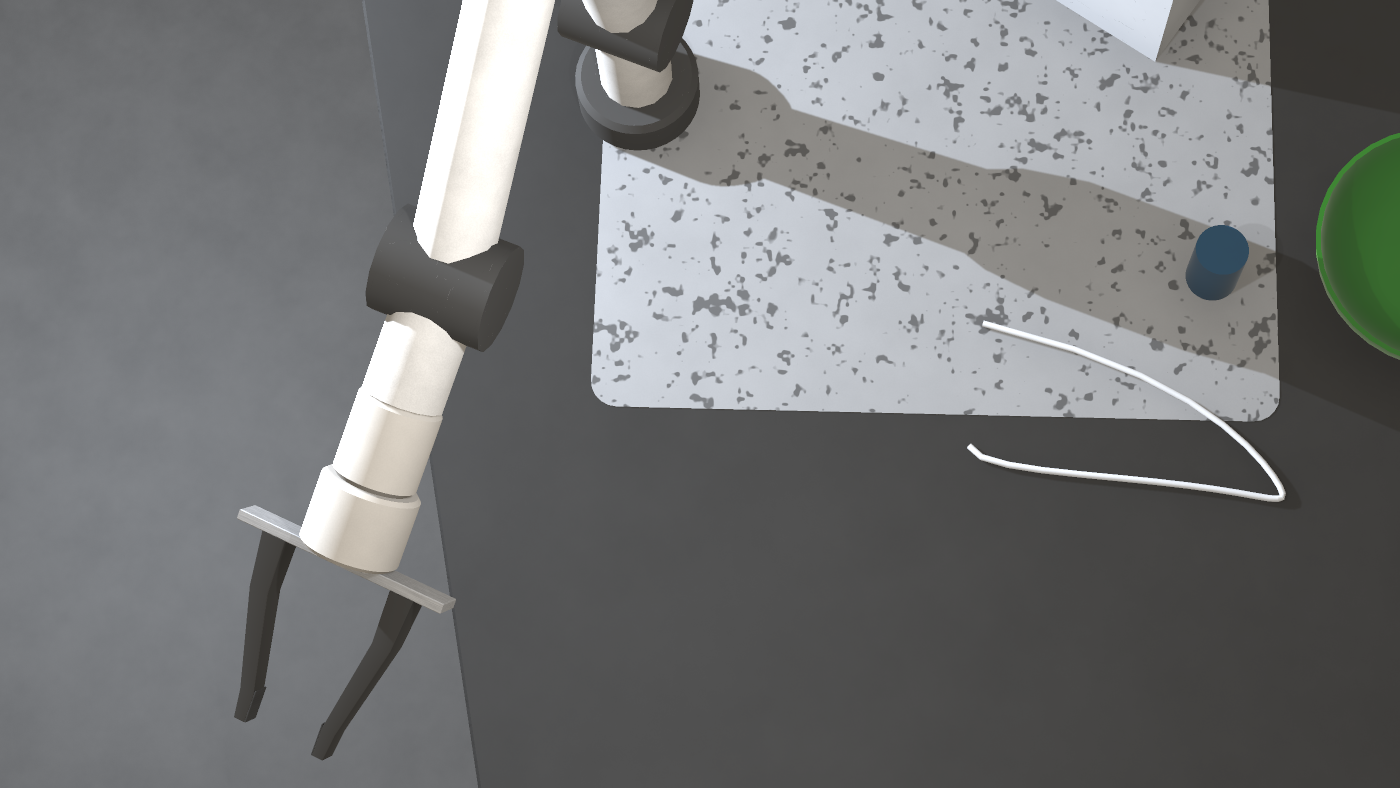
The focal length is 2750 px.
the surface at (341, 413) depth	2.69 m.
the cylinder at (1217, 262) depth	1.68 m.
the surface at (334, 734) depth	1.50 m.
